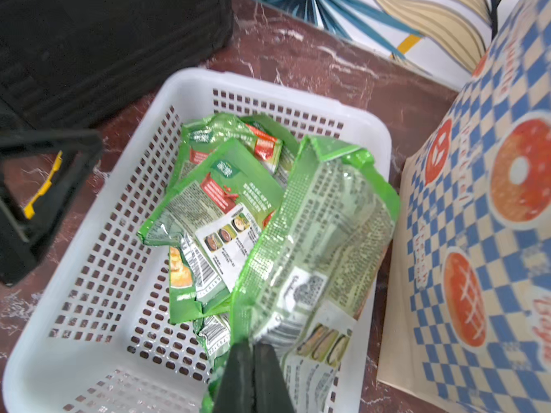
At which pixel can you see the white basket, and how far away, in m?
[70,332], 0.248 m

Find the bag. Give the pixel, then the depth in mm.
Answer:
[508,255], 147 mm

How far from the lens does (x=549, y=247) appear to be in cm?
12.5

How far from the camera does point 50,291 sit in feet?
0.737

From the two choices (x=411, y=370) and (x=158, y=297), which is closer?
(x=411, y=370)

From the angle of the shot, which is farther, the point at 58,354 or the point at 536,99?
the point at 58,354

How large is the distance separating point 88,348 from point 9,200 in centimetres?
21.1

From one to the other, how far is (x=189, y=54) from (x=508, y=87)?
0.413 m

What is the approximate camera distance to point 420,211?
25.5 centimetres

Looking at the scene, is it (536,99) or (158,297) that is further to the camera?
(158,297)

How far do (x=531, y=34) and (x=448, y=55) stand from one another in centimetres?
40.1

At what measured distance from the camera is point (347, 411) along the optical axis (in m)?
0.214

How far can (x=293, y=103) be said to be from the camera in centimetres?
31.9

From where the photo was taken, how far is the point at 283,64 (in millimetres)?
484

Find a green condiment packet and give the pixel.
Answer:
(314,234)

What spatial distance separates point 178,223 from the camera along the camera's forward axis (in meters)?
0.279

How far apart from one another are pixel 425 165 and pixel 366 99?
0.236 metres

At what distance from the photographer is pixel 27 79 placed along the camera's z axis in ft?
0.964

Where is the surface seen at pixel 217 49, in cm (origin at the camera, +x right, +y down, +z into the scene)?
(-10.6, -26.2, 48.4)

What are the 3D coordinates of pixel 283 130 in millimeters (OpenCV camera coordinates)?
(9, -87, 337)
